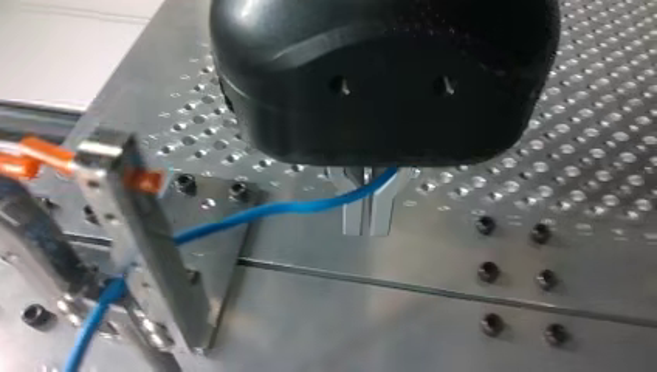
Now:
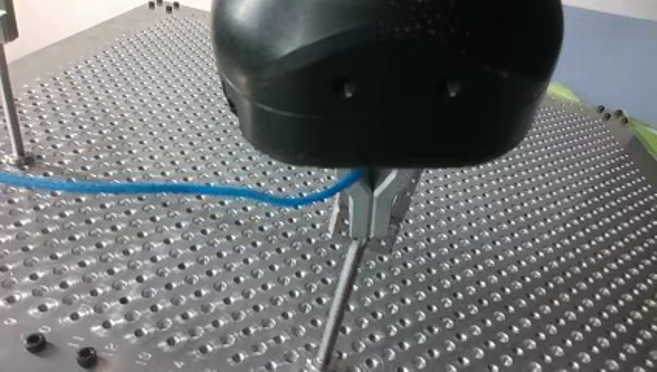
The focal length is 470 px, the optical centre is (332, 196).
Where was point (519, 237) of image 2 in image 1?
out of view
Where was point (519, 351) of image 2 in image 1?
out of view
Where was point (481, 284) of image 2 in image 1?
out of view
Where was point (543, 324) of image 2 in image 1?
out of view
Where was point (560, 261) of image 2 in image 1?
out of view
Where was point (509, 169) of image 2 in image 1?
out of view
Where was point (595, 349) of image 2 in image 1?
out of view
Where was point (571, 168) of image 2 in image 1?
out of view
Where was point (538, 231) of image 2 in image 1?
out of view
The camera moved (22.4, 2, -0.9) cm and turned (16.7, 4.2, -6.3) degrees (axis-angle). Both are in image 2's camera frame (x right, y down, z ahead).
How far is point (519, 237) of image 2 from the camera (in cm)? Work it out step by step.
Same point in image 1: out of view, so can't triangulate
Depth by eye: about 43.8 cm
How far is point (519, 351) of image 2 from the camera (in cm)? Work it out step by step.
Same point in image 1: out of view, so can't triangulate
Depth by eye: about 33.0 cm
